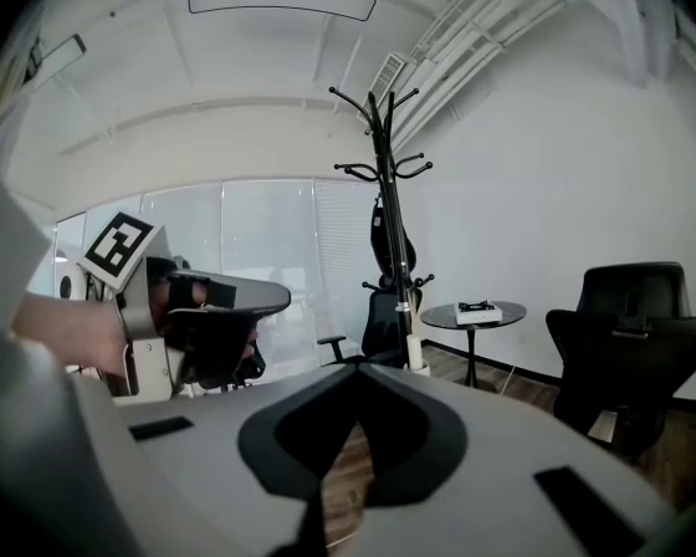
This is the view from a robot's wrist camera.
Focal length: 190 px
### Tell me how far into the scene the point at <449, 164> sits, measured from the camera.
Around 178.1 cm

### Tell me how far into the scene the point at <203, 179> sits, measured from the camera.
Around 175.1 cm

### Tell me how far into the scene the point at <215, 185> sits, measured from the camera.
Around 180.2 cm

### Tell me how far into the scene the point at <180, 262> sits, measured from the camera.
Around 15.9 cm

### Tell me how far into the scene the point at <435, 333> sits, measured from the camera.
Around 240.0 cm

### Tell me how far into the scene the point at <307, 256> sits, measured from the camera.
Around 209.8 cm

